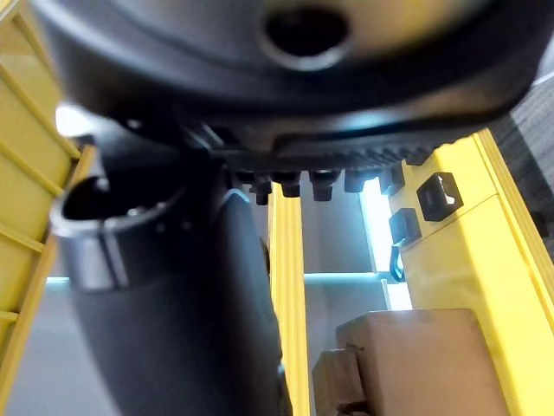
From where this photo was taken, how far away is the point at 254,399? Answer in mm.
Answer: 74mm
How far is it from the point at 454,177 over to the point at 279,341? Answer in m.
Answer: 0.787m
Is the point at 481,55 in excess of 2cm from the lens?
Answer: yep
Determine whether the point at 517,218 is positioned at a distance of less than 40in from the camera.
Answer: yep
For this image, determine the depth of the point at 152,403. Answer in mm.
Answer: 60mm
